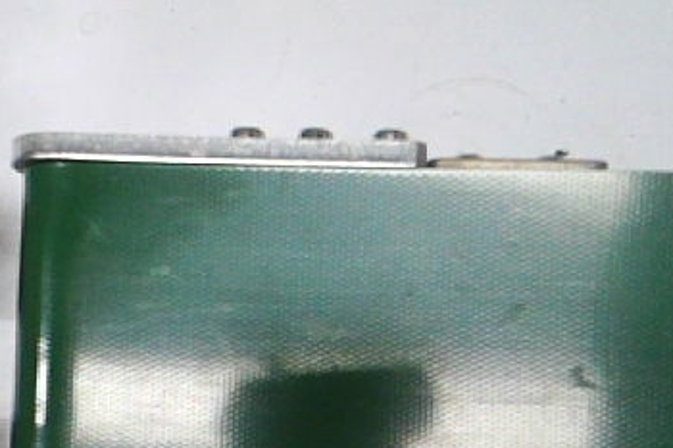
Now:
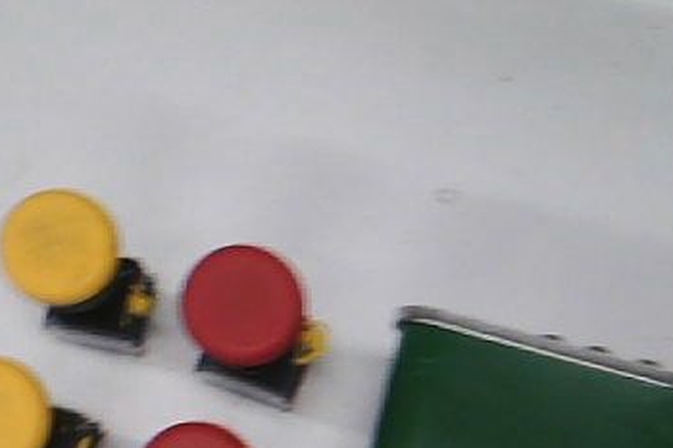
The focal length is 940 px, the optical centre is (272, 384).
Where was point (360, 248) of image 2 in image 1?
[22, 62]
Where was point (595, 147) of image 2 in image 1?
out of view
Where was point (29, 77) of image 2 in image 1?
out of view
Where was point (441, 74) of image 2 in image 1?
out of view
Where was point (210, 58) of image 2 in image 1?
out of view
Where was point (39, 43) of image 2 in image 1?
out of view
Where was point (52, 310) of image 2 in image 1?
out of view
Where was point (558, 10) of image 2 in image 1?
out of view
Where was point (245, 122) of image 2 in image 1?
out of view
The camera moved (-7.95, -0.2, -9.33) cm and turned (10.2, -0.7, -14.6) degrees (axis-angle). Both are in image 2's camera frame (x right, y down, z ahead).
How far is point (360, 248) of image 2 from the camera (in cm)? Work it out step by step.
Same point in image 1: (22, 62)
Lens distortion: small
Without the rotation = (22, 62) rotated by (-10.2, 0.7, 14.6) degrees = (110, 191)
Parallax in x = 110 - 360 = -250 px
Pixels from centre = 110 - 272 = -162 px
Depth = (focal length * move right - pixels from centre * move ahead) / parallax = (940 * (-7.95) - (-162) * (-9.33)) / (-250) = (-7473 - 1511.46) / (-250) = -8984.46 / (-250) = 35.9 cm
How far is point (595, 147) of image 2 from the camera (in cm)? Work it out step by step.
Same point in image 1: out of view, so can't triangulate
Estimated depth ≈ 36.7 cm
